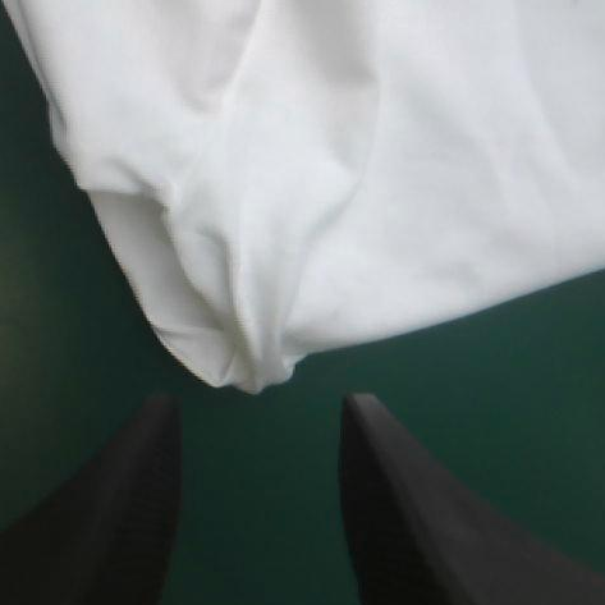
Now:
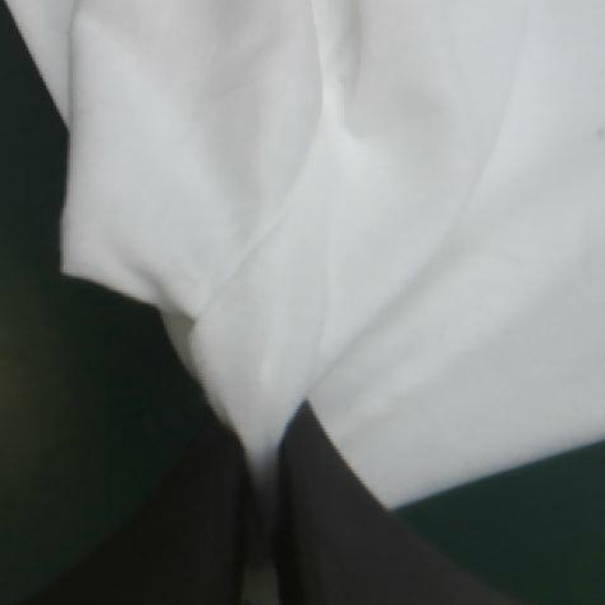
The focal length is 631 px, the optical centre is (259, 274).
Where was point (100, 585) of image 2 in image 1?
on the gripper
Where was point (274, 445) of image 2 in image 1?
moved
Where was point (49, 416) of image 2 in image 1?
[50, 388]
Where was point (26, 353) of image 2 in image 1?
[23, 323]
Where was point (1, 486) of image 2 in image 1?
[1, 459]
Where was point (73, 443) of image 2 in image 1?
[77, 415]
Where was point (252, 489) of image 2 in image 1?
on the gripper
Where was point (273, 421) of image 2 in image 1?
moved
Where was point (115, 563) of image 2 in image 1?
on the gripper
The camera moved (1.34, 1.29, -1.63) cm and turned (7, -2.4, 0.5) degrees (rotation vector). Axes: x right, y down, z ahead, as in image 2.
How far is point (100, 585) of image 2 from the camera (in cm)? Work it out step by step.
Match in image 1: it moves with the camera, so can't triangulate
Depth ≈ 6.2 cm
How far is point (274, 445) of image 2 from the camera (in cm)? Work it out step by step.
Match in image 1: it moved, so can't triangulate
Depth ≈ 10.1 cm
